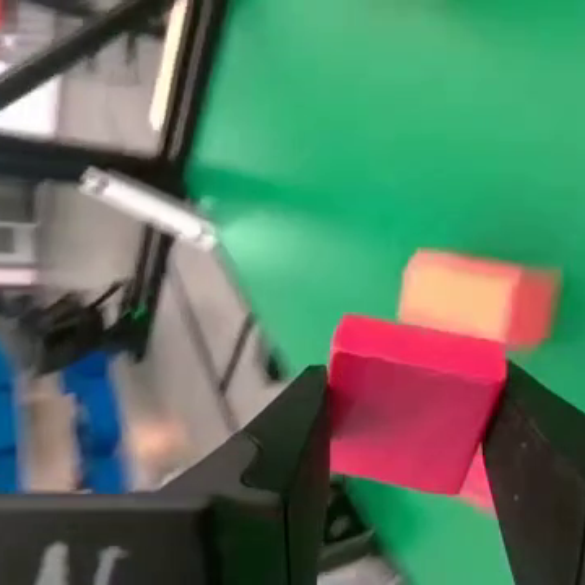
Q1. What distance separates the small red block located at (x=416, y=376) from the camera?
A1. approximately 8.9 cm

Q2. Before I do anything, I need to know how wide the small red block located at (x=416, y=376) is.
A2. approximately 2.8 cm

